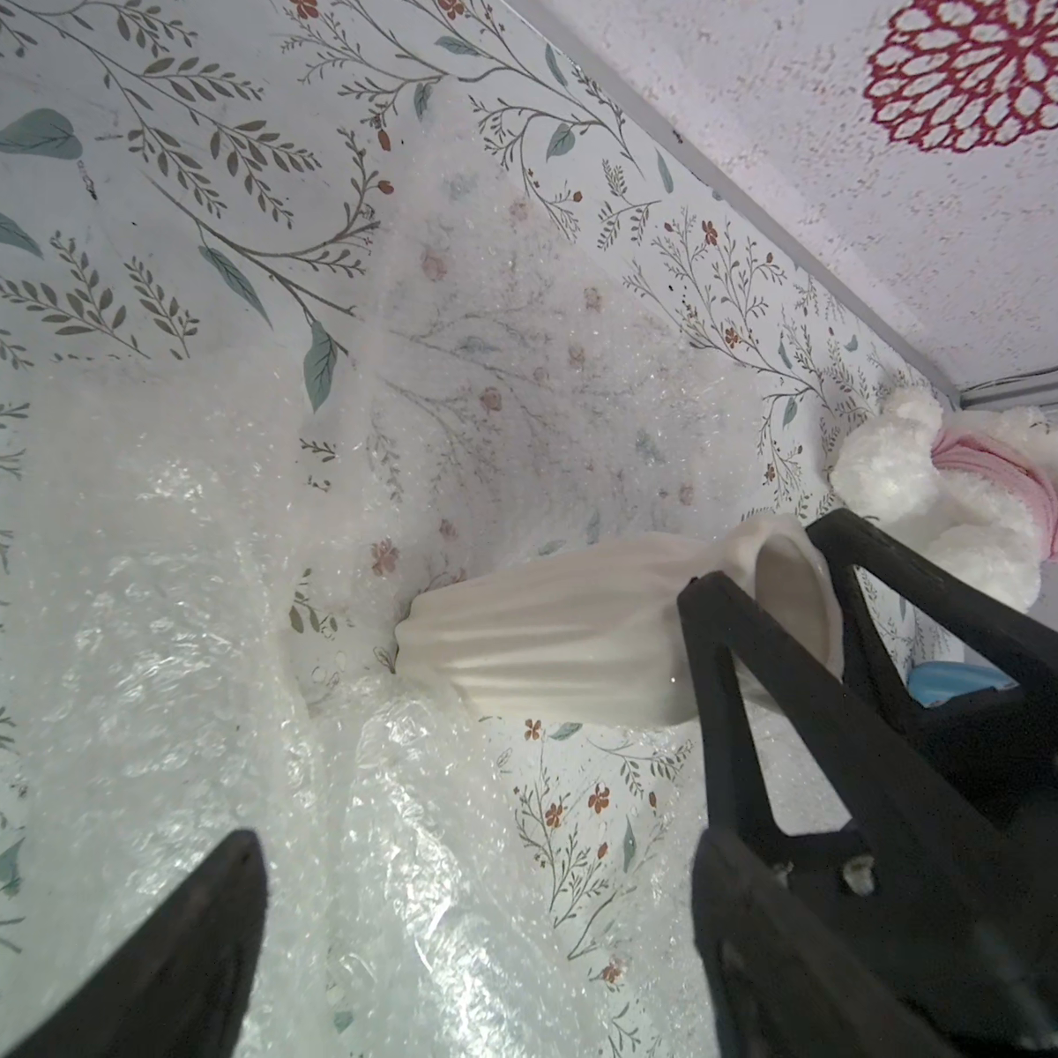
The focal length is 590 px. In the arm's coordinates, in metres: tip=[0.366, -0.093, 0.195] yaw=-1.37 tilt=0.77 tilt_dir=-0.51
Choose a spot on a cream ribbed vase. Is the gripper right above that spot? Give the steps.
Cream ribbed vase: pixel (553, 642)
Where the gripper would land: (290, 716)
Offset right in the picture ~ 0.073 m
Offset up in the picture ~ 0.023 m
Picture right, in the arm's axes = (cos(yaw), sin(yaw)) = (cos(-1.37), sin(-1.37)) = (0.199, -0.980)
Picture up, in the arm's axes = (-sin(yaw), cos(yaw)) = (0.980, 0.199)
Move = offset right * picture right + offset up * picture up = 0.073 * (0.199, -0.980) + 0.023 * (0.980, 0.199) = (0.037, -0.067) m
Target = tip + move = (0.366, -0.093) + (0.037, -0.067) = (0.403, -0.160) m
Distance to move = sqrt(0.037**2 + (-0.067)**2) = 0.077 m
Lined up (within 0.02 m)? 0.077 >= 0.02, so no
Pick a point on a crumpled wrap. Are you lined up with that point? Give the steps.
Crumpled wrap: pixel (232, 594)
Where the gripper would land: (290, 716)
Offset right in the picture ~ -0.020 m
Offset up in the picture ~ 0.039 m
Picture right, in the arm's axes = (cos(yaw), sin(yaw)) = (cos(-1.37), sin(-1.37)) = (0.199, -0.980)
Picture up, in the arm's axes = (-sin(yaw), cos(yaw)) = (0.980, 0.199)
Move = offset right * picture right + offset up * picture up = -0.020 * (0.199, -0.980) + 0.039 * (0.980, 0.199) = (0.034, 0.027) m
Target = tip + move = (0.366, -0.093) + (0.034, 0.027) = (0.400, -0.066) m
Distance to move = sqrt(0.034**2 + 0.027**2) = 0.043 m
Lined up (within 0.02 m)? 0.043 >= 0.02, so no
